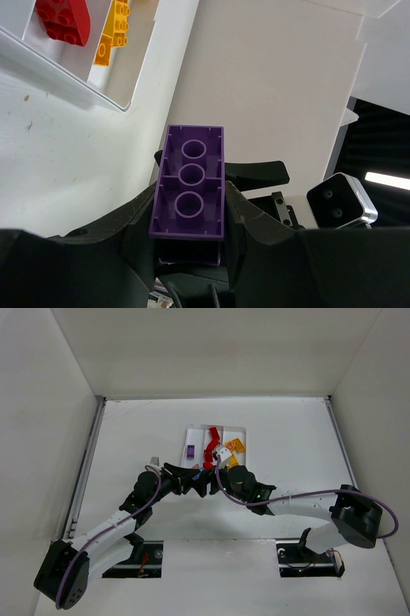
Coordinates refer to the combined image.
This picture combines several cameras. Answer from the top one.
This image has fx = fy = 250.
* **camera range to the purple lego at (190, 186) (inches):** 4.7
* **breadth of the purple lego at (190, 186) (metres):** 0.032
